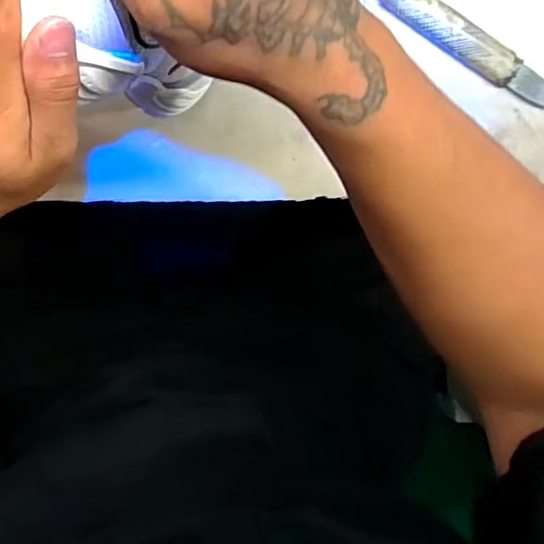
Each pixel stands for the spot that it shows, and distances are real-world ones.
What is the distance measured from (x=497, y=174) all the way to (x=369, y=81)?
3.11 inches

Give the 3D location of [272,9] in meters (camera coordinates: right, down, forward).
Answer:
(0.000, -0.095, 0.197)

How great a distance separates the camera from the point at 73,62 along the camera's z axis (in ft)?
0.735

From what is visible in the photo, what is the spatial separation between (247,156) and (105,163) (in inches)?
4.56

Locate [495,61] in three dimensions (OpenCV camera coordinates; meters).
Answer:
(0.166, -0.168, 0.470)

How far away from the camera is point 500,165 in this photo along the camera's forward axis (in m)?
0.276

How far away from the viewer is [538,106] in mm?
491

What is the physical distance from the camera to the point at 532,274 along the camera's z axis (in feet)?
0.981

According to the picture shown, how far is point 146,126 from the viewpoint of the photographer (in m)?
0.436

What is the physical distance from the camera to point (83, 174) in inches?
16.96

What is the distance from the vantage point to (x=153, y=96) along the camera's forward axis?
13.43 inches

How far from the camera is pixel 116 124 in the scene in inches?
16.91

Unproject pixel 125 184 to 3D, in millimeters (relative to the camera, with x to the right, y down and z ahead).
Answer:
(-119, -72, 441)

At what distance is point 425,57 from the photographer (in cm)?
47.2
